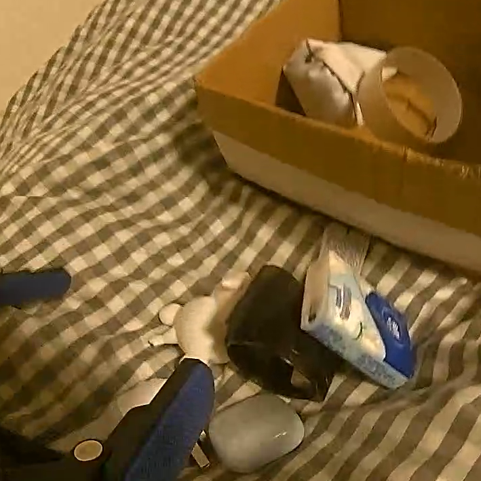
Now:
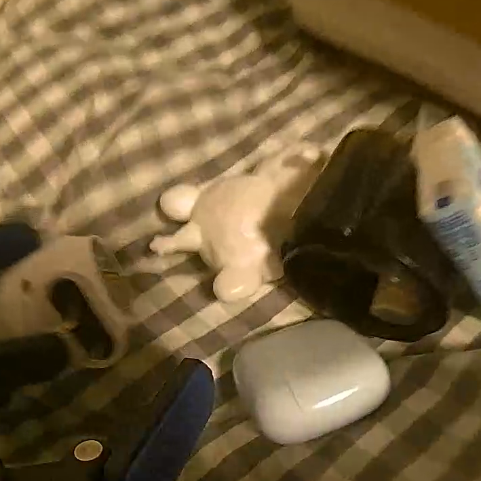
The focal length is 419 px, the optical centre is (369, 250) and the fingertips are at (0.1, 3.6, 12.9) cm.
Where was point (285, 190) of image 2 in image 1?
[221, 306]
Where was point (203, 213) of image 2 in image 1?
[178, 321]
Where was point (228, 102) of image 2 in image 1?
[190, 243]
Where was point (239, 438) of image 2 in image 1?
[214, 473]
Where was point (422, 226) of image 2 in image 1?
[305, 332]
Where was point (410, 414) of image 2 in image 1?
[316, 448]
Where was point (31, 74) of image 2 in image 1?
[41, 229]
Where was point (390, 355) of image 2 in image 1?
[310, 413]
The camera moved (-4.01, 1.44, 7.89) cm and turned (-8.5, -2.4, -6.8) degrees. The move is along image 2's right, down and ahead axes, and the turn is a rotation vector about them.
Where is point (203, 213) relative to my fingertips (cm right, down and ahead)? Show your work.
Match in image 1: (178, 321)
Lens distortion: too large to triangulate
Depth by eye ≈ 15.6 cm
Right of the camera ≈ -6.5 cm
Down from the camera ≈ -1.5 cm
Offset = (right, down, depth) − fingertips = (-6.5, -1.5, 15.6) − (0.1, 3.6, 12.9) = (-6.6, -5.1, 2.7) cm
Between the fingers? no
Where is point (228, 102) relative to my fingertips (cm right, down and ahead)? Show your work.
Match in image 1: (190, 243)
Lens distortion: too large to triangulate
Depth by eye ≈ 19.0 cm
Right of the camera ≈ -7.0 cm
Down from the camera ≈ -7.3 cm
Offset = (right, down, depth) − fingertips = (-7.0, -7.3, 19.0) − (0.1, 3.6, 12.9) = (-7.1, -10.9, 6.1) cm
Between the fingers? no
